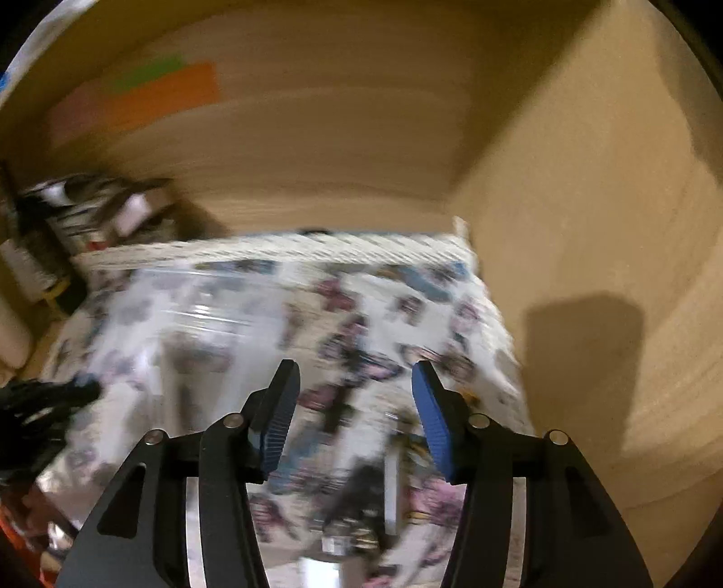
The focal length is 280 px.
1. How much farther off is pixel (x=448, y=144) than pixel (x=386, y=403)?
7.9 centimeters
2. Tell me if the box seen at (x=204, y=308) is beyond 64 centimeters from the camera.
No
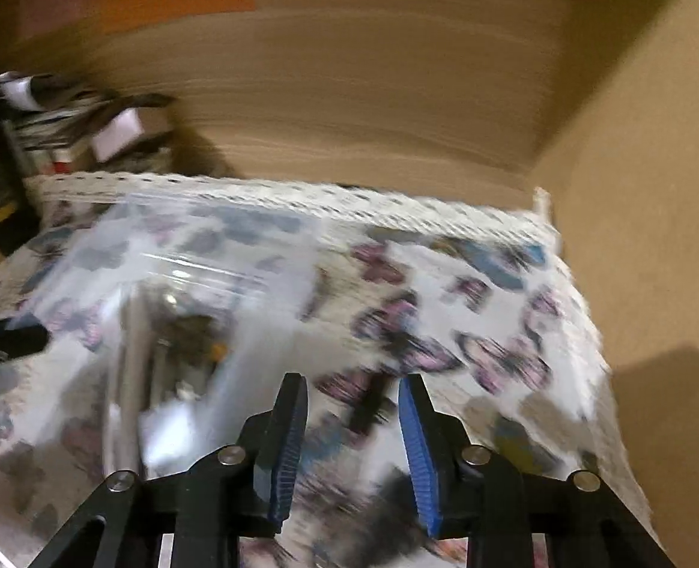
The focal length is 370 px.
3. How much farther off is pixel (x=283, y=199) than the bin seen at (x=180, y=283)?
6.7 centimeters
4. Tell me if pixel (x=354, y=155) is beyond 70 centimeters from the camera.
No
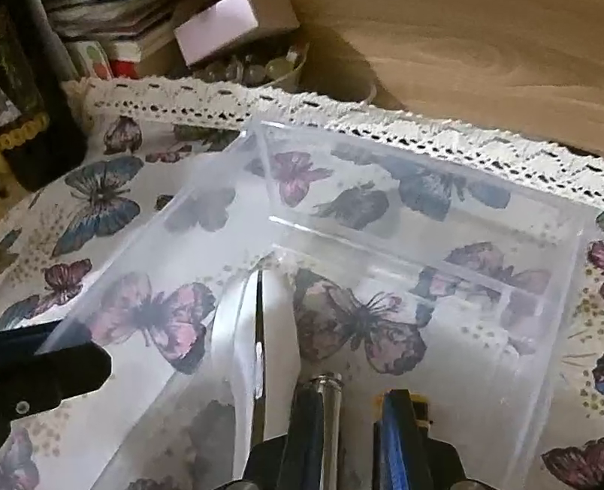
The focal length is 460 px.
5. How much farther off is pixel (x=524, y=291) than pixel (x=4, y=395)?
10.9 centimeters
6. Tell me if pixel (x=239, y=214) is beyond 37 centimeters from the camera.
No
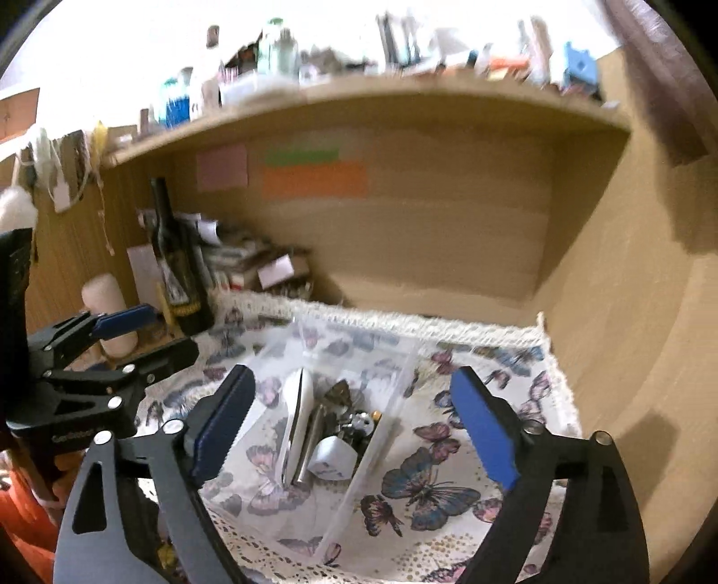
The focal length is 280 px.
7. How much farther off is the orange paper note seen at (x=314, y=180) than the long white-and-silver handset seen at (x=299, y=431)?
20.6 centimeters
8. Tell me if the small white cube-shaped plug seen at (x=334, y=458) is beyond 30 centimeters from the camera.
No
